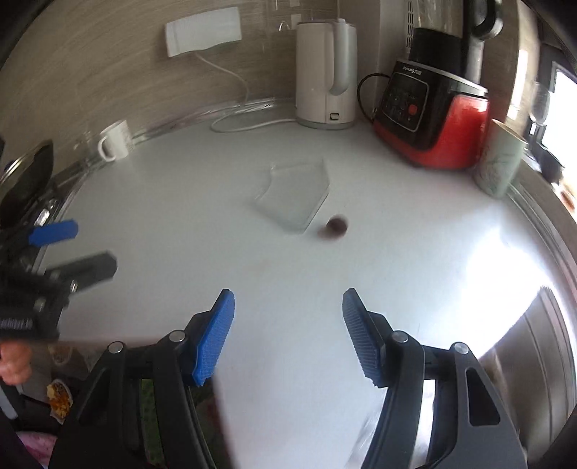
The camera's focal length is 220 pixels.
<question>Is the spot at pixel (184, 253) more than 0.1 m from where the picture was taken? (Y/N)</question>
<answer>Y</answer>
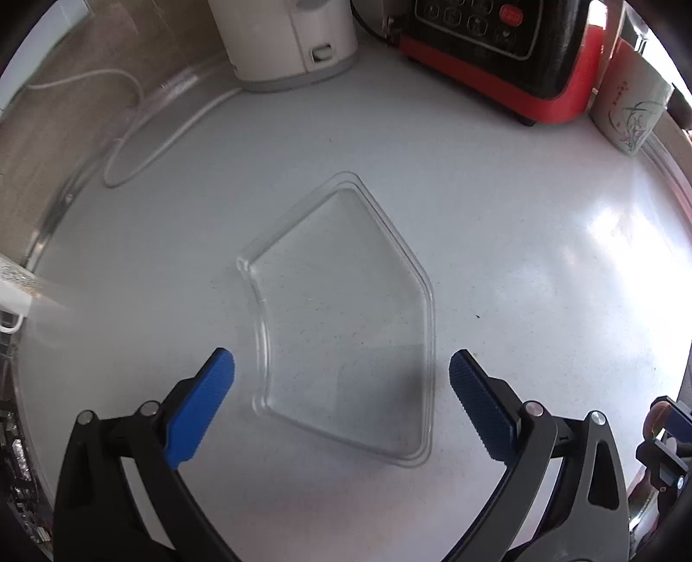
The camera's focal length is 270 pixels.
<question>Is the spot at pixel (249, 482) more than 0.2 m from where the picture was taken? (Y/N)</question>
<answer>N</answer>
